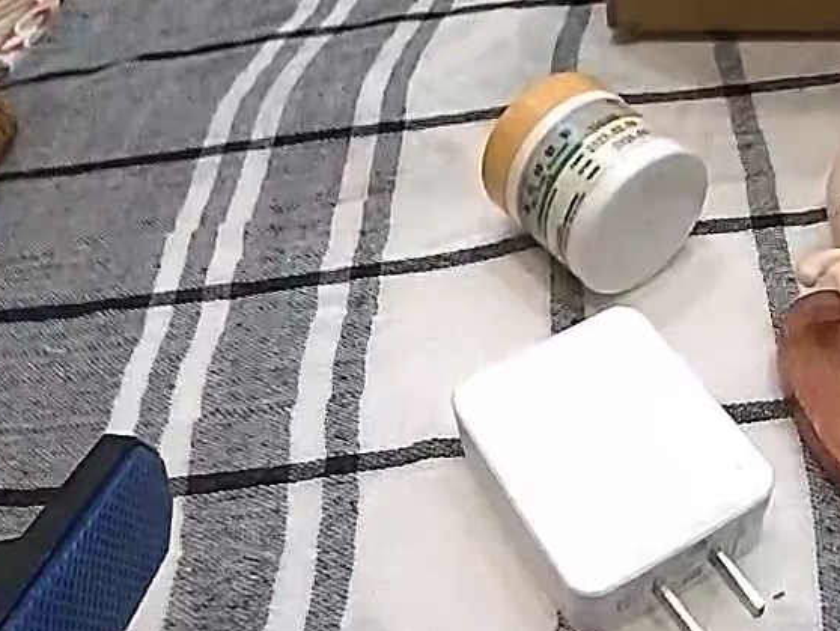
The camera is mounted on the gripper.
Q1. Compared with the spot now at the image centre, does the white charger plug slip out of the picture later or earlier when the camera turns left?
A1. earlier

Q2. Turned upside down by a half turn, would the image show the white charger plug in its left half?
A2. yes

